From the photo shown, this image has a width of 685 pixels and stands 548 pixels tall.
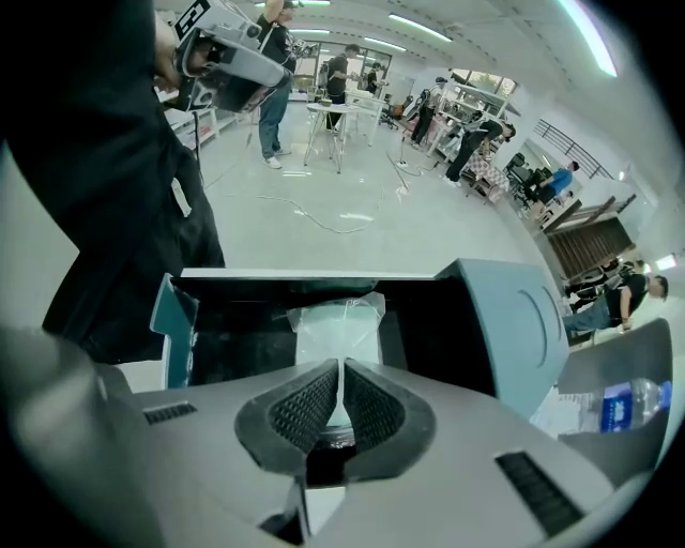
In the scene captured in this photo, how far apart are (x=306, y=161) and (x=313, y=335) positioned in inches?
77.53

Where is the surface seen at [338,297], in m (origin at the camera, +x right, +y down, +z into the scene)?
(-0.003, 0.018, 0.135)

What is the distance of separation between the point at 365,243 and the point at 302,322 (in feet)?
3.65

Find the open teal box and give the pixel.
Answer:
[174, 320]

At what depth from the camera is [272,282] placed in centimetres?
11.1

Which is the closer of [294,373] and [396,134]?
[294,373]

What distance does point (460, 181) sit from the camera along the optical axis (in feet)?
7.34

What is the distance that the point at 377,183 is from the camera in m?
1.58

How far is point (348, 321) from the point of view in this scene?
13.0 cm

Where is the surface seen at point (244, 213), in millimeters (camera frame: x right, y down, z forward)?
(-770, -488, 1107)

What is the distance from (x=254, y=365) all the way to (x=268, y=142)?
1.94m

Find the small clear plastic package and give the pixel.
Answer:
(334, 328)

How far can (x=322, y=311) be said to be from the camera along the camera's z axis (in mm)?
131

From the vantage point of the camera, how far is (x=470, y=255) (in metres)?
1.42

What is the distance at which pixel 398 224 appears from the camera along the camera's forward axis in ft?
4.45

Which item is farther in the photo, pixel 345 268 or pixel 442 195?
pixel 442 195

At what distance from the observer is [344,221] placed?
1243mm

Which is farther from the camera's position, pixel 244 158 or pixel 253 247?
pixel 244 158

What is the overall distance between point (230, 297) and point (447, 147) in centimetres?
381.3
